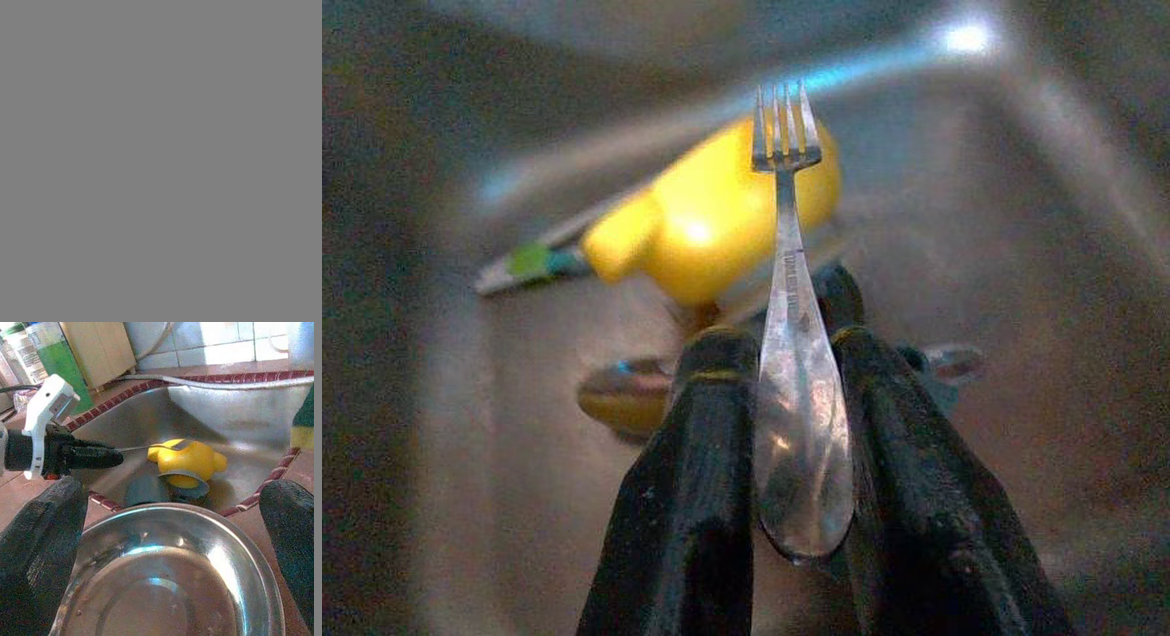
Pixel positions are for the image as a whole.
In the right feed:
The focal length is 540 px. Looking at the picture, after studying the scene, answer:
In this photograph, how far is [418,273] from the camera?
0.894ft

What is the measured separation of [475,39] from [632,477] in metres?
0.272

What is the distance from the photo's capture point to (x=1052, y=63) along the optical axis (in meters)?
0.282

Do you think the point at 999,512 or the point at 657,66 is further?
the point at 657,66

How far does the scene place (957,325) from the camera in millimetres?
252

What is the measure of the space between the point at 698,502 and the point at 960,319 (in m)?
0.221

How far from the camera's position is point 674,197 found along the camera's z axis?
19.9 cm

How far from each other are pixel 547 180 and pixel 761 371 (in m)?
0.259

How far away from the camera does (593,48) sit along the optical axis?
27.7 centimetres

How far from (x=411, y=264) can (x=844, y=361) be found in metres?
0.263

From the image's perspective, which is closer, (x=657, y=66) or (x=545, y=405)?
(x=545, y=405)

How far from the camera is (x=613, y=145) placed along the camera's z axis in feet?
1.018

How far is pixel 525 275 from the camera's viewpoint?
0.296 metres

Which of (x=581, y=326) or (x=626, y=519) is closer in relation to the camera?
(x=626, y=519)

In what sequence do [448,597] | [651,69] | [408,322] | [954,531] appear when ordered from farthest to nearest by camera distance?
1. [651,69]
2. [408,322]
3. [448,597]
4. [954,531]

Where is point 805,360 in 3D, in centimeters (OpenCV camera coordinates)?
(0.9, 0.8, 9.4)

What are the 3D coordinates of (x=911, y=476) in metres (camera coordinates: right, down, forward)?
(0.019, 0.019, 0.063)

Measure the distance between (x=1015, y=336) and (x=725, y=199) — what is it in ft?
0.485

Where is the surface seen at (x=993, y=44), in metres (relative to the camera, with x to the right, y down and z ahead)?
(0.135, -0.151, 0.297)

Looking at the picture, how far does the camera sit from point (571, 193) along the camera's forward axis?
311 millimetres

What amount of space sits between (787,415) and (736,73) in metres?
0.266

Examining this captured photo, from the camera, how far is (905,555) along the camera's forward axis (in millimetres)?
60

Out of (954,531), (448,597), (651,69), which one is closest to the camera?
(954,531)
